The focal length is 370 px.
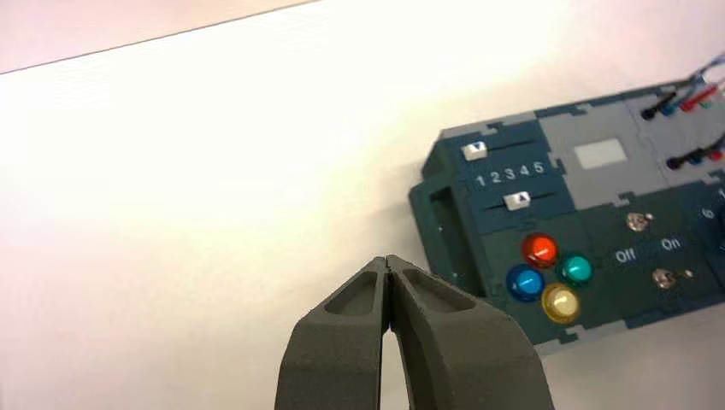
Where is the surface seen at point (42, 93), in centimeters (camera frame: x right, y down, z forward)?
(-39.7, -14.3, 45.6)

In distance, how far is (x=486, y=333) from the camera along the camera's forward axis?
0.08 metres

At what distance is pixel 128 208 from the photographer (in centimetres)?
41.7

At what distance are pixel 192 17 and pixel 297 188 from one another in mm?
278

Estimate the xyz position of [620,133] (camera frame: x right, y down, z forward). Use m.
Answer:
(0.262, -0.075, 0.372)

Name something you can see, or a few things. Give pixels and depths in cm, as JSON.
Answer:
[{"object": "top slider", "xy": [472, 150], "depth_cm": 34.4}]

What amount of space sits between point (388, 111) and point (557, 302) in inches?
11.32

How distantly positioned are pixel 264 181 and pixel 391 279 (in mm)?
342

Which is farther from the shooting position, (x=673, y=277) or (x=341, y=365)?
(x=673, y=277)

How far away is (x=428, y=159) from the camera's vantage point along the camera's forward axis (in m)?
0.39

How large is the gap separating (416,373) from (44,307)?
448 millimetres

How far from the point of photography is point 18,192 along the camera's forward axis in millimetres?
417

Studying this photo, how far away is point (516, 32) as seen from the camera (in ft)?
1.69

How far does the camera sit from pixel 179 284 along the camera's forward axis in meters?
0.40

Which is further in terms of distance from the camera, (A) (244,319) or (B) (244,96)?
(B) (244,96)

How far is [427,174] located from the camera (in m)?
0.41

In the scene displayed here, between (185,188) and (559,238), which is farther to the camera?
(185,188)

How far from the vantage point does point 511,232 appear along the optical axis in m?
0.33
